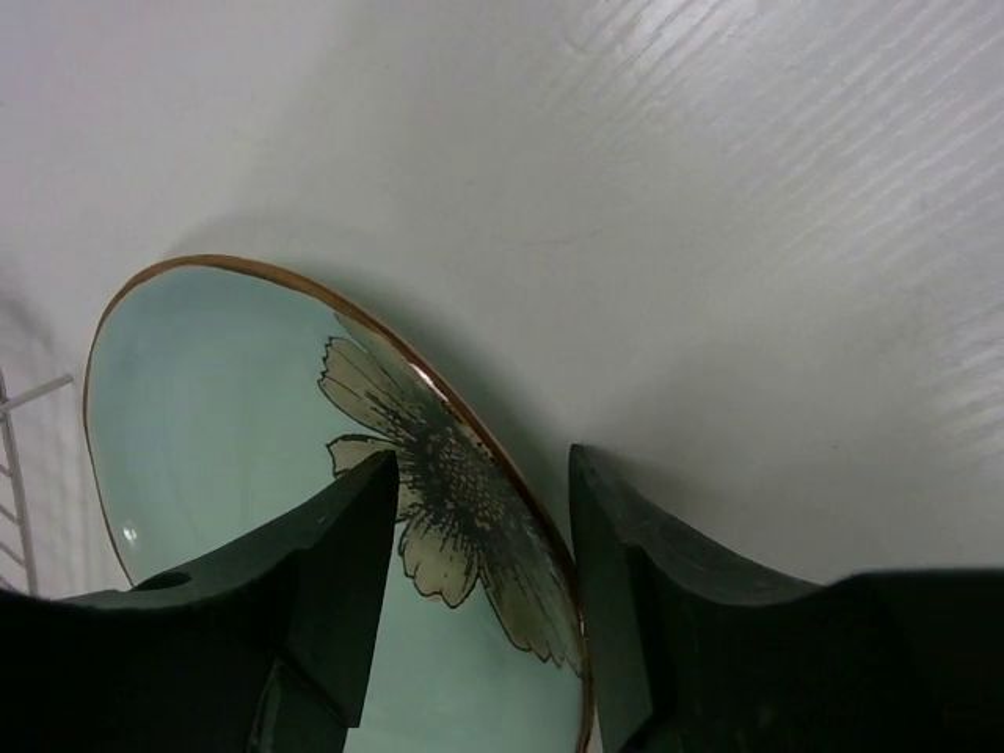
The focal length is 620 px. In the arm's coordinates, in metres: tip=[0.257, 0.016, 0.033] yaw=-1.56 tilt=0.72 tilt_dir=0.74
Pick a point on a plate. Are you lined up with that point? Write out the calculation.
Plate: pixel (242, 385)
Where the gripper would land if lowered vertically: (483, 461)
Gap right in the image ≈ -0.082 m
Gap up in the image ≈ 0.006 m
Image right, in the arm's axes = (cos(yaw), sin(yaw)) = (cos(-1.56), sin(-1.56)) = (0.011, -1.000)
Image up, in the arm's axes = (-sin(yaw), cos(yaw)) = (1.000, 0.011)
Move = gap right · image right + gap up · image up = -0.082 · (0.011, -1.000) + 0.006 · (1.000, 0.011) = (0.005, 0.082) m
Target = tip + move = (0.257, 0.016) + (0.005, 0.082) = (0.262, 0.098) m
Distance to move = √(0.005² + 0.082²) = 0.082 m
Lined up (within 0.02 m)? 0.082 ≥ 0.02, so no
